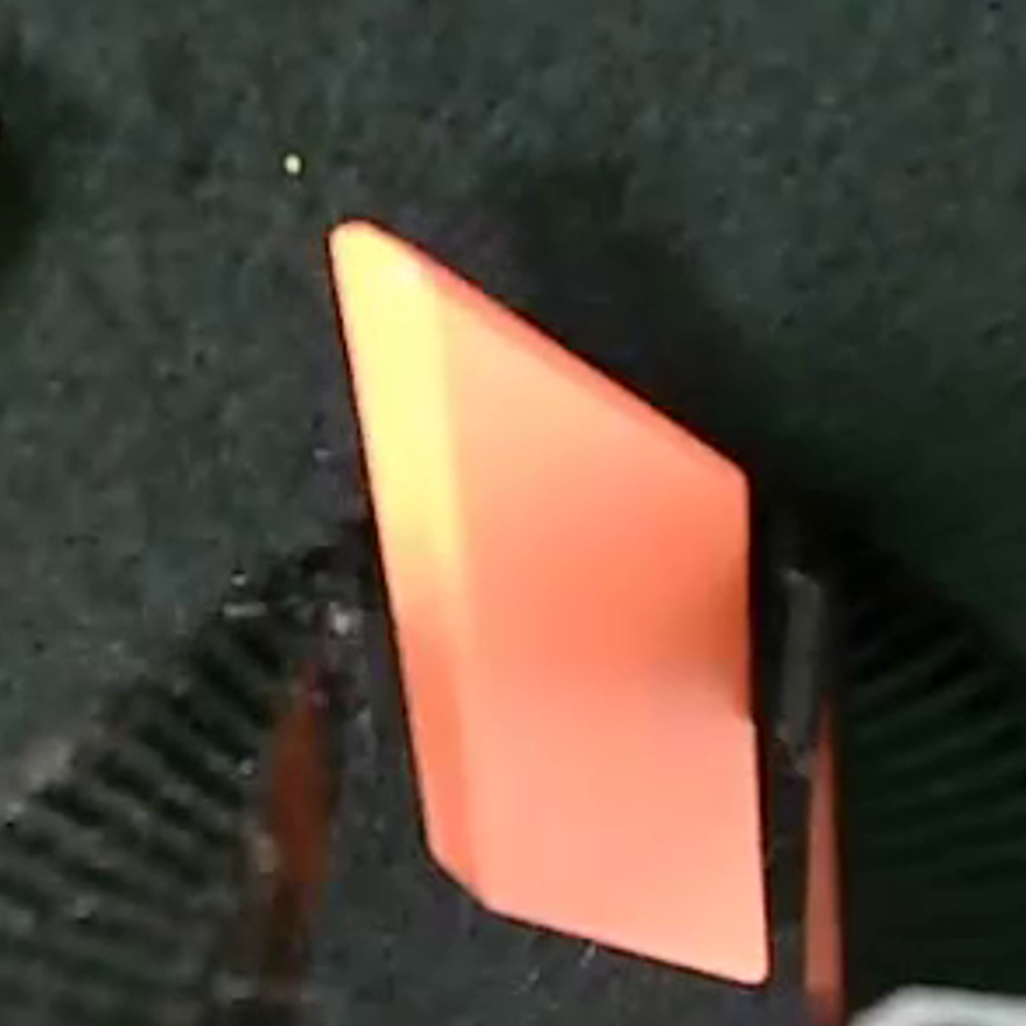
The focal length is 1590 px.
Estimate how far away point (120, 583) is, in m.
0.124
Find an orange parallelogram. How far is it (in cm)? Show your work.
Location: (565, 537)
Opposite edges: (396, 628), (748, 569)
Span in pixels = √((748 - 396)² + (628 - 569)²) = 357 px
Actual span ≈ 2.7 cm
Distance = focal length · actual span / span in pixels = 1590 · 2.7 / 357 = 12.0 cm
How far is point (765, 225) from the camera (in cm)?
10.9
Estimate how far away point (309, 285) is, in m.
0.112
